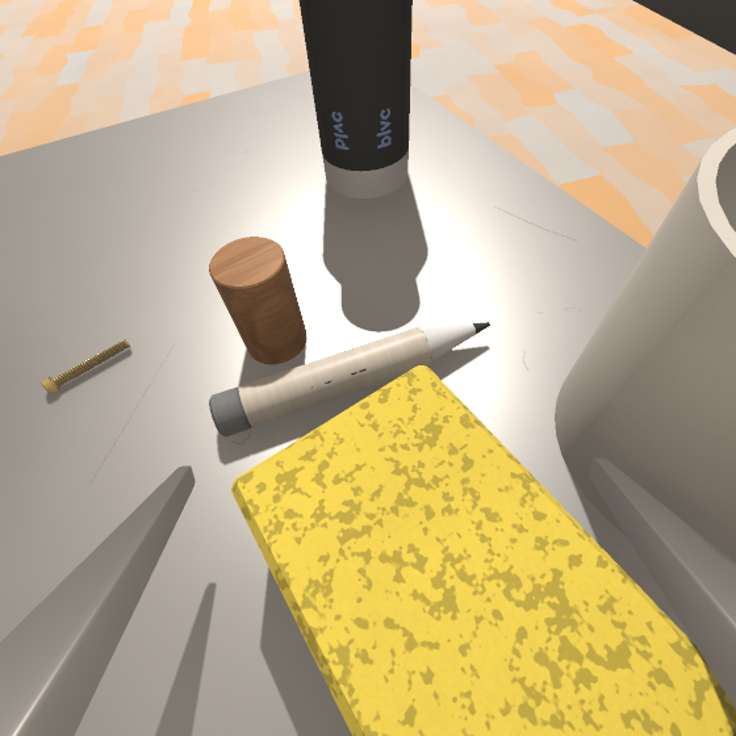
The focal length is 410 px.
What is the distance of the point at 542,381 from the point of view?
14.8 cm

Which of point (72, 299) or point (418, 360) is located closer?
point (418, 360)

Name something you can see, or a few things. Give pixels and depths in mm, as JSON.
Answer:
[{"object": "marker", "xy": [333, 376], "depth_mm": 138}, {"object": "bolt", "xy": [83, 367], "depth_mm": 158}, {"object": "bottle", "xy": [360, 91], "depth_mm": 175}, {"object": "cylinder", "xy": [260, 297], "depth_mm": 130}, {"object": "sponge", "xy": [463, 585], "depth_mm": 78}]

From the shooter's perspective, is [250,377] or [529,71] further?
[529,71]

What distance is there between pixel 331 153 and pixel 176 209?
8.8cm

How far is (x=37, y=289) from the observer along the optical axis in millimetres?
191

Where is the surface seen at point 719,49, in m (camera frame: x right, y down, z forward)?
(0.249, -0.225, 0.293)

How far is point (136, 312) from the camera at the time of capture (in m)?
0.179

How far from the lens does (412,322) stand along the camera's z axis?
16.7 cm

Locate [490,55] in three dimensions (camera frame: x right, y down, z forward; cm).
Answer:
(9.2, -23.3, 30.9)

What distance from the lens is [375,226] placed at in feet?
0.665

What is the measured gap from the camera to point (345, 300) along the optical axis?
17.6 cm

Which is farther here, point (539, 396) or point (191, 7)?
point (191, 7)

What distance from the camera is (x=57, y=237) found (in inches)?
8.37

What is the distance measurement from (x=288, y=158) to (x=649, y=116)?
8.52 inches

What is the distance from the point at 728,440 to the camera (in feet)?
0.249

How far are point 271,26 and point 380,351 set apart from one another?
0.388m

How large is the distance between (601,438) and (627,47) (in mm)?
343
